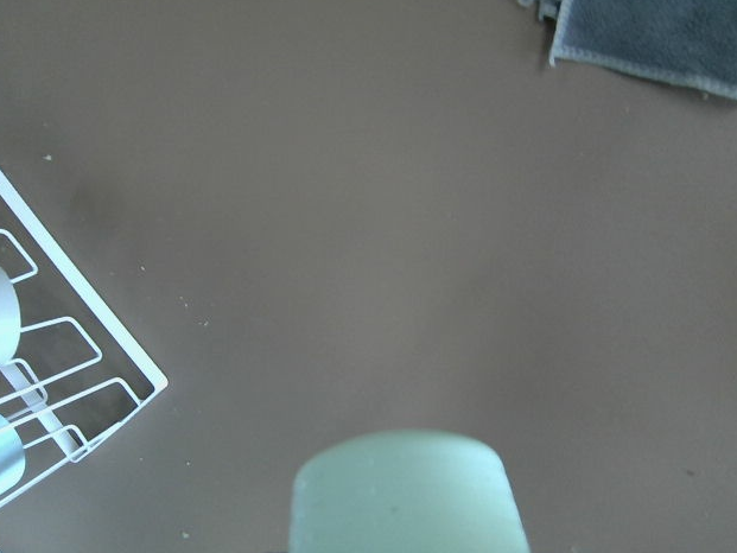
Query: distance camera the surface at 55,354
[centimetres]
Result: 47.7
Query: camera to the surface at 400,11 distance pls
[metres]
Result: 0.322
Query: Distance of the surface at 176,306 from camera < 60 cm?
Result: Yes
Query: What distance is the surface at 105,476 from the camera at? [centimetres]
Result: 49.2
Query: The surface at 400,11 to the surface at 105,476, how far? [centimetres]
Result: 45.5
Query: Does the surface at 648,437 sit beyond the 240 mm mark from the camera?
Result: Yes
